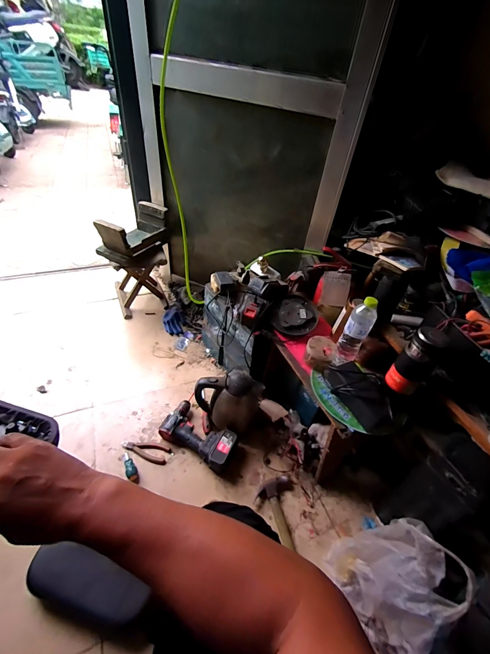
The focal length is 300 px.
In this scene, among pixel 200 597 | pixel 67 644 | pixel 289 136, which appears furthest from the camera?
pixel 289 136

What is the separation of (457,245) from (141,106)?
3.767 feet

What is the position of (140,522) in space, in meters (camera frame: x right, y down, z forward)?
(-0.105, 0.196, 0.299)

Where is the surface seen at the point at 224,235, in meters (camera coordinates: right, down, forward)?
(-0.092, -0.414, 1.354)

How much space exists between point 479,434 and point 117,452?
98.3 centimetres

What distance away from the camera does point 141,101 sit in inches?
42.12

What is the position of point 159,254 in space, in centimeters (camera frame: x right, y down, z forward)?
(-37.6, -31.6, 130.3)

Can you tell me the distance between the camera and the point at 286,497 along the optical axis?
35.31 inches

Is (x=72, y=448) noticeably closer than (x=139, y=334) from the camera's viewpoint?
Yes

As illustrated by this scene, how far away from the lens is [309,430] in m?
1.00

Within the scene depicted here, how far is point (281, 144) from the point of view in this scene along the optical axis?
3.408 feet

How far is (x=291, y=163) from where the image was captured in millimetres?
1070

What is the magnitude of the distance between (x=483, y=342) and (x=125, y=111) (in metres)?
1.54

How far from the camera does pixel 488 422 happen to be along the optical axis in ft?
2.26

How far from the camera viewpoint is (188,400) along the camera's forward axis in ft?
3.55

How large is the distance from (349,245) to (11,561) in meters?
1.23

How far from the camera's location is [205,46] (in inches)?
34.13

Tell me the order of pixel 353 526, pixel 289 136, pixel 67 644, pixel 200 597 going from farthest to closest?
pixel 289 136 → pixel 353 526 → pixel 67 644 → pixel 200 597

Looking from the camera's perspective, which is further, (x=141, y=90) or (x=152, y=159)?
(x=152, y=159)

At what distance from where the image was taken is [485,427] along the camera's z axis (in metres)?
0.69

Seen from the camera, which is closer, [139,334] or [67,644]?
[67,644]

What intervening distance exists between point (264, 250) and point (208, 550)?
1.16 meters

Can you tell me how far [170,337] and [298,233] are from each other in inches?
27.31
